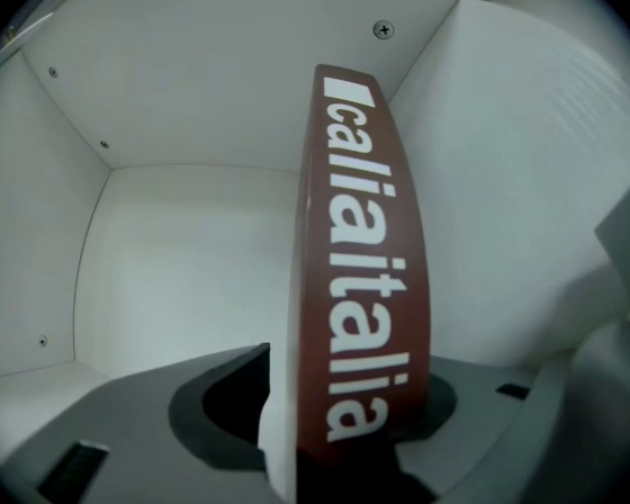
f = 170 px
Query: Is the shelf at pixel (179,252) nearer the camera than the spot at (444,158), or is it the reverse?
Result: spot at (444,158)
Query: Of the two, the spot at (455,249) and the spot at (163,318), which one is farther back?
Result: spot at (163,318)
Query: Is the spot at (254,334) out past 0.07 m from the camera?
Result: Yep
Query: Estimate the camera's range to the spot at (273,308). [meters] Just the number.
Result: 0.175
